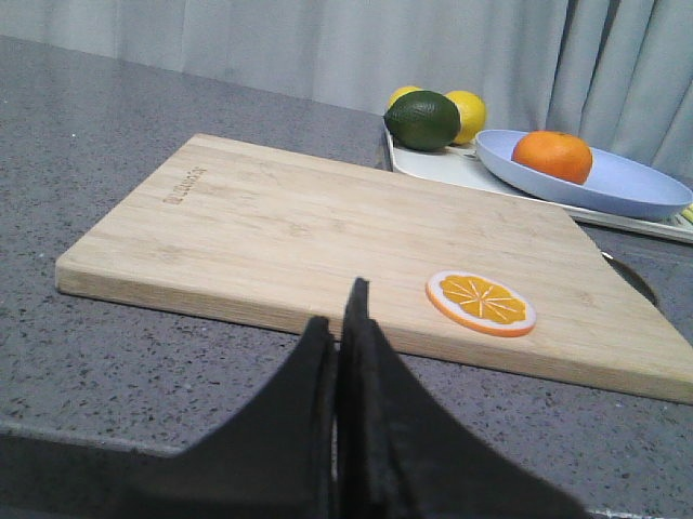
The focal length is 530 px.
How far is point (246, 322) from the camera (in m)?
0.256
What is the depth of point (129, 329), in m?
0.239
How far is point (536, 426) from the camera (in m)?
0.234
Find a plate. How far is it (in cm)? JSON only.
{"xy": [610, 184], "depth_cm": 63.2}
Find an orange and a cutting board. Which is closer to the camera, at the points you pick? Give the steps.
Orange: at (557, 154), depth ≈ 51.9 cm
Cutting board: at (244, 233), depth ≈ 31.1 cm
Depths: 31.1 < 51.9
Closer: cutting board
